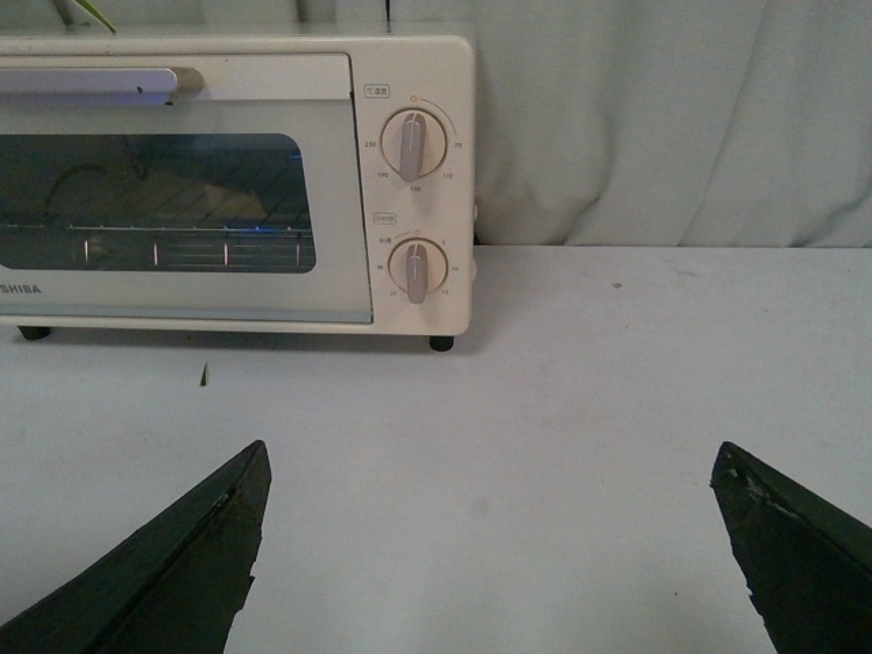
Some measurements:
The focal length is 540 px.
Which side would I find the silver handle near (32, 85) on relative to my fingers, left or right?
Left.

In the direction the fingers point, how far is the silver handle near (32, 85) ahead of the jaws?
Approx. 227 millimetres.

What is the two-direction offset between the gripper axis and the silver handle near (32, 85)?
Left by 217 millimetres, then up by 42 millimetres.

